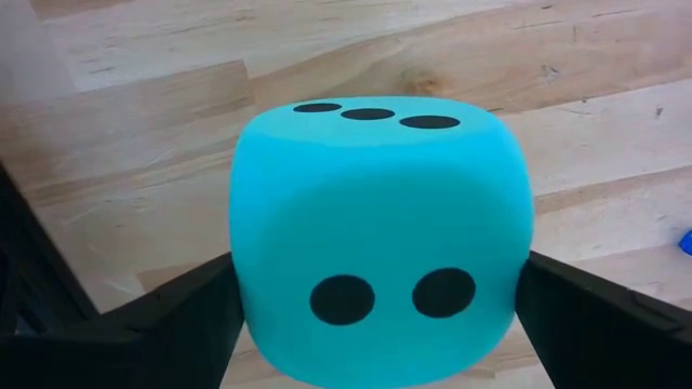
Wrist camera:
lateral delta fingertips to the teal-green die
Use mm. Tell me briefly. 3 millimeters to the left.
